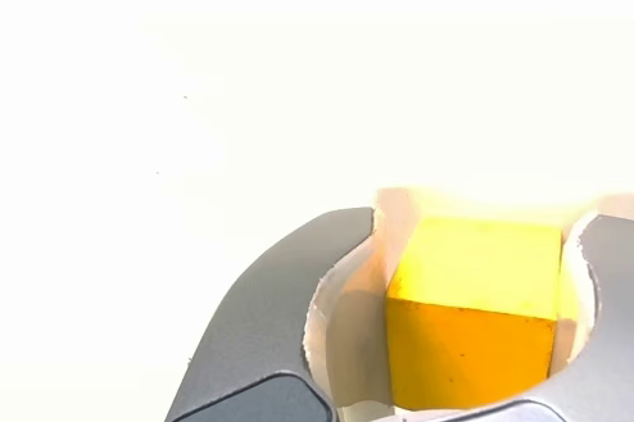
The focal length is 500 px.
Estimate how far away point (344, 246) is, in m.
0.100
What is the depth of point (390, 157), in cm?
14.2
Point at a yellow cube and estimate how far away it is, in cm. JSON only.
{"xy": [471, 300], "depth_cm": 11.1}
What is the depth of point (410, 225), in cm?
15.3
